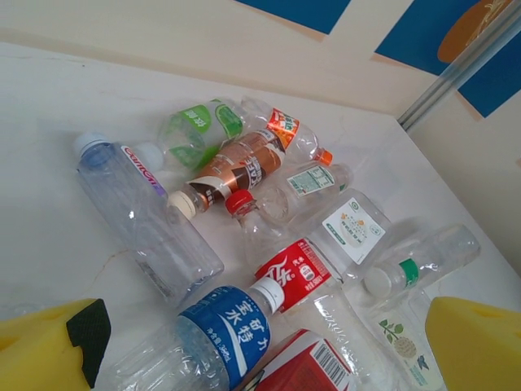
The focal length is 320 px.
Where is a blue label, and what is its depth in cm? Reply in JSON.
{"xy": [226, 314], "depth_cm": 23.2}
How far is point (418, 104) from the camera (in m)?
0.806
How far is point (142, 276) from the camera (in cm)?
28.2
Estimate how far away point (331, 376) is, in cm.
23.5
